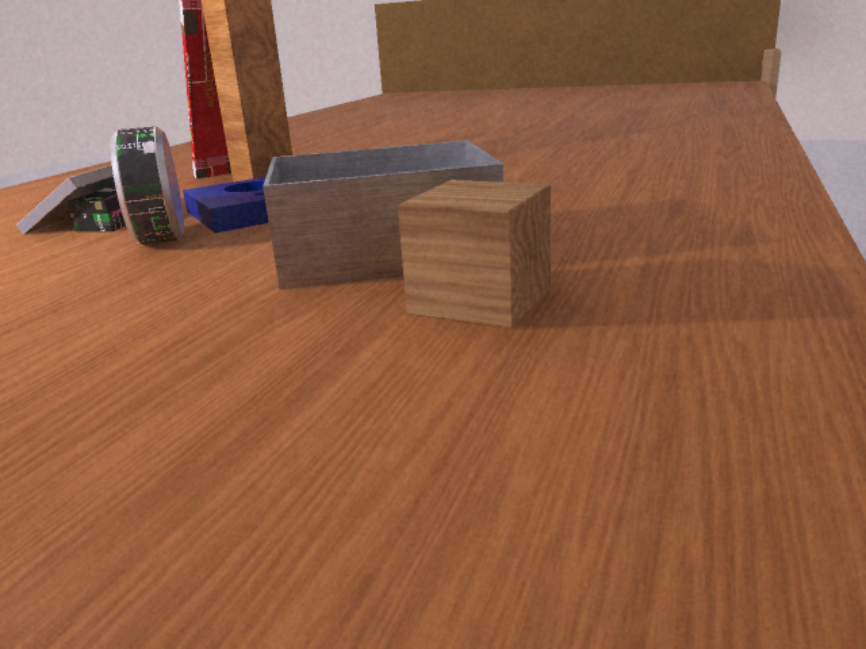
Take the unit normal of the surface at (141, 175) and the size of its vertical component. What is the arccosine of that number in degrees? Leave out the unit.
69
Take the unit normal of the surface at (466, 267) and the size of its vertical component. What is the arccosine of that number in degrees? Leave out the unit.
90
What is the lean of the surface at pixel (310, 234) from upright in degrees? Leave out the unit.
0
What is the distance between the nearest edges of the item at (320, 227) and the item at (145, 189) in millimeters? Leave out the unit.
75
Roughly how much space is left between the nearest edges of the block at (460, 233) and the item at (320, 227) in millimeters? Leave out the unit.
15
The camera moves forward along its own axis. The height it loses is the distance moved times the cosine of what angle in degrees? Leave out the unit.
67
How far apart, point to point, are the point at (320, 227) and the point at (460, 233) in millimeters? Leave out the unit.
108
